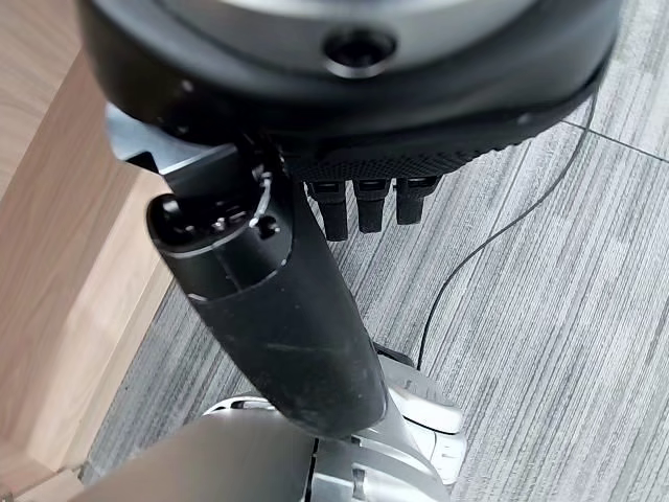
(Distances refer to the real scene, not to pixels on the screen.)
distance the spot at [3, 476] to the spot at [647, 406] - 105.5 cm.
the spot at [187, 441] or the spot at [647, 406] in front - The spot at [187, 441].
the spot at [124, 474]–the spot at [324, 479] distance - 8.5 cm.
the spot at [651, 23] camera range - 61.5 cm.
